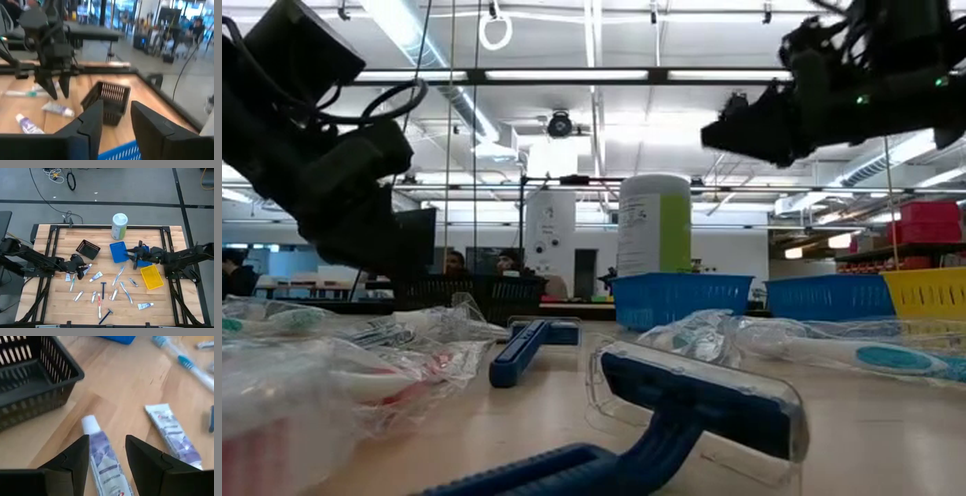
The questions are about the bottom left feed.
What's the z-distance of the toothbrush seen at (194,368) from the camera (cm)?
25.5 cm
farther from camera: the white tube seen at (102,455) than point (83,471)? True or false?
true
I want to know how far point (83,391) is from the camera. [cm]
18.7 cm
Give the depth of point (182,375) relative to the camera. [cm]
25.2 cm
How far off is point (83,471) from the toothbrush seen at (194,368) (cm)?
26.1 cm
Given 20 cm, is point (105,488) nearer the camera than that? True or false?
true
